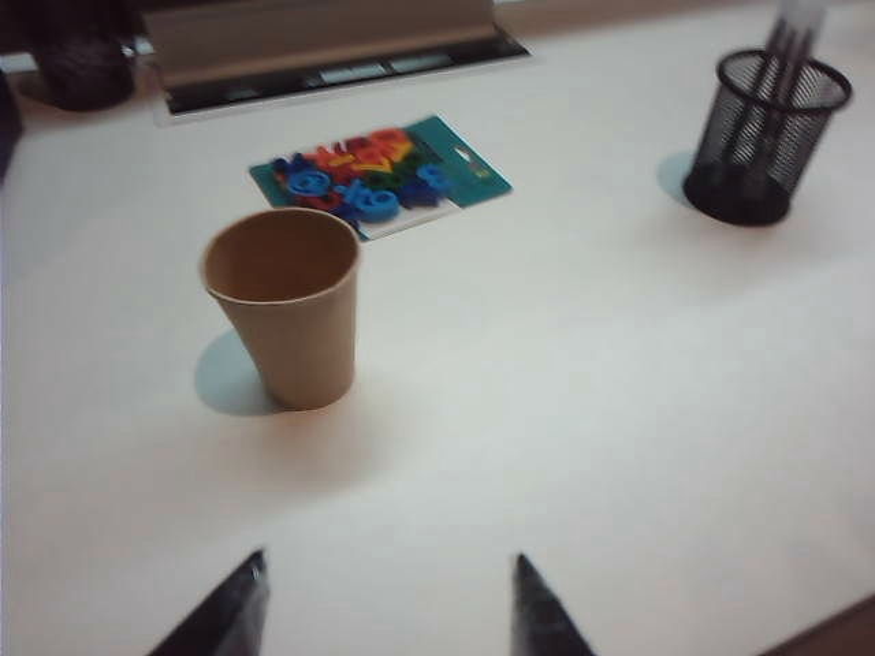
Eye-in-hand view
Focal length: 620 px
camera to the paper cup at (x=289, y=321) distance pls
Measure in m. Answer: 0.288 meters
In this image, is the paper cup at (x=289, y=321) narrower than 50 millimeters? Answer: Nope
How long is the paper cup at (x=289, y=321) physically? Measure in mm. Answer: 105 millimeters
